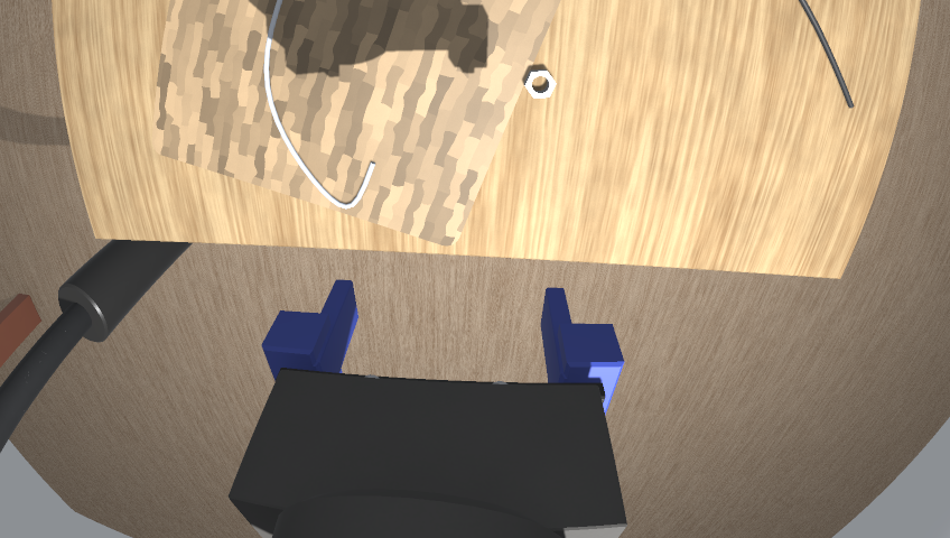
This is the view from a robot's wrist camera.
Operator: How far is it from the fingertips to the nut located at x=548, y=87? Answer in a sentence.
Robot: The distance separating the nut located at x=548, y=87 from the fingertips is 7.8 inches.
Operator: How much reach is still needed along the approach axis to get level with pixel x=819, y=1? Answer in a sentence.
Robot: The fingertips would draw level with pixel x=819, y=1 after a forward move of 8.0 inches.
Operator: How far would the fingers have to move in a straight line to touch pixel x=89, y=147? Tell me briefly.
Robot: The separation between the fingertips and pixel x=89, y=147 measures 16.3 inches.
Operator: How close are the fingertips to pixel x=687, y=24, distance-wise? Tell me briefly.
Robot: The separation between the fingertips and pixel x=687, y=24 measures 10.8 inches.
Operator: Pixel x=819, y=1 is on the left or the right of the end effector? Answer in a sentence.
Robot: The lateral correction needed for pixel x=819, y=1 is to the right.
